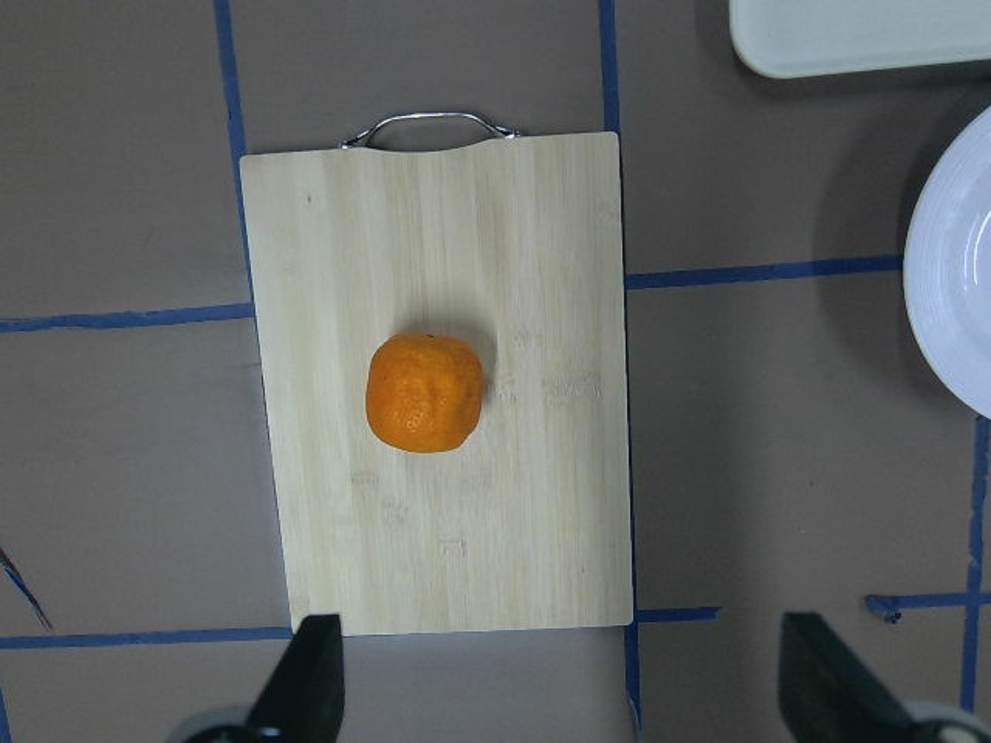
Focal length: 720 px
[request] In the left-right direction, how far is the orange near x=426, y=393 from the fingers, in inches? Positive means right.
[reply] -2.2
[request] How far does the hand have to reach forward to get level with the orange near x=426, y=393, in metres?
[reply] 0.254
